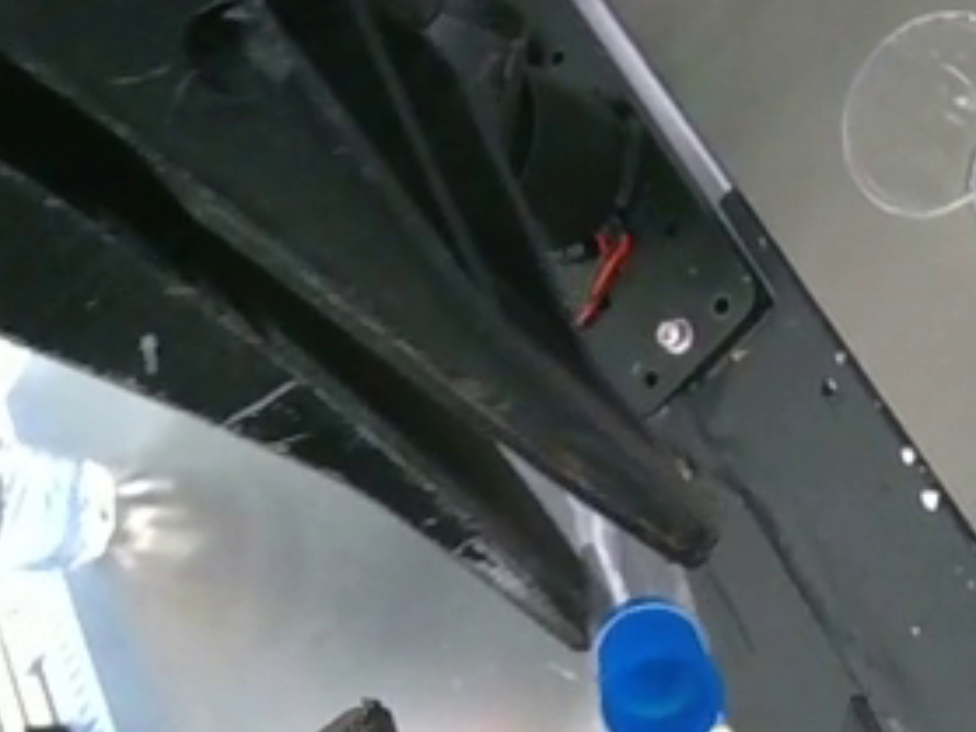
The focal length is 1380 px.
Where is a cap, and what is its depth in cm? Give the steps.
Pixel: (655, 684)
Endpoints: (601, 683), (716, 675)
Span in the image = √((716 - 601)² + (683 - 675)²) = 115 px
Real span ≈ 1.2 cm
Distance from the camera = focal length · real span / span in the image = 1380 · 1.2 / 115 = 14.4 cm
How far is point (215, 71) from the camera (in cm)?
12.4
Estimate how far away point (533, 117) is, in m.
0.479
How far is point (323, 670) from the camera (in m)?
0.643
